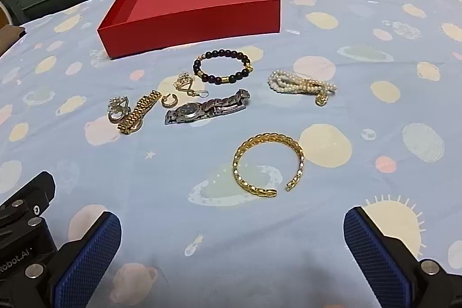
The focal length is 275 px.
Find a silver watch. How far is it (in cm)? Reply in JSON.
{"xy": [207, 108], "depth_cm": 26.3}
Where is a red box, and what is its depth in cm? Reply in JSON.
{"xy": [194, 29], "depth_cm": 32.8}
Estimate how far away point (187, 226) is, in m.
0.196
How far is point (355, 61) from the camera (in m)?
0.293
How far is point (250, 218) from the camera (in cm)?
19.5
